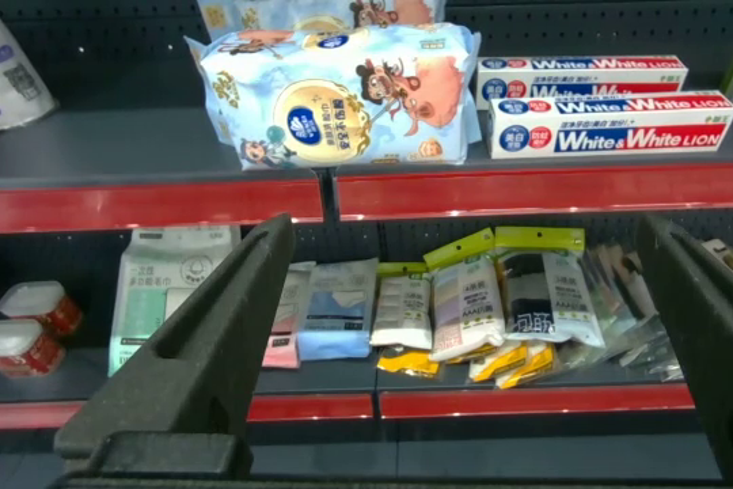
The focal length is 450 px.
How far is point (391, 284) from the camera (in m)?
0.820
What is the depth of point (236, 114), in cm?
36.9
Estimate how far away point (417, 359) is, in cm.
73.6
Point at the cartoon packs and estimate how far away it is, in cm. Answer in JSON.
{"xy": [334, 88], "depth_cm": 35.3}
